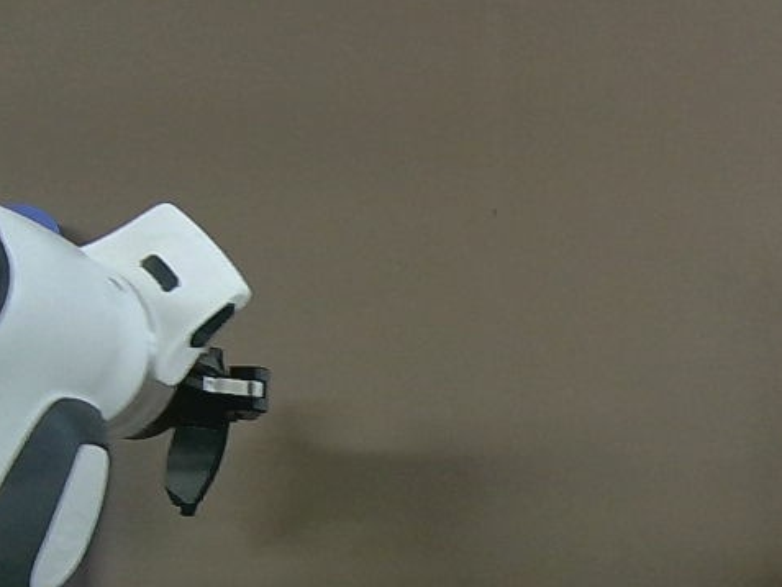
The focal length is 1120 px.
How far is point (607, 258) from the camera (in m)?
0.877
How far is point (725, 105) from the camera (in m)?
0.887
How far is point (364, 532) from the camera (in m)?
0.850
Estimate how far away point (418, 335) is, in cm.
87.1
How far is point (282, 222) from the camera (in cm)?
88.1
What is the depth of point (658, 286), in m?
0.876
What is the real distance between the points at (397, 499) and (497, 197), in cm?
25.1
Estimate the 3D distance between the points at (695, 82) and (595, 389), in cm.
25.9
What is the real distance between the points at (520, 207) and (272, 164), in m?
0.198
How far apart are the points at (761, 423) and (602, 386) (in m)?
0.125
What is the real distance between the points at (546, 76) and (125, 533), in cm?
48.4
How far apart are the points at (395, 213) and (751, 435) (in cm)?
32.5
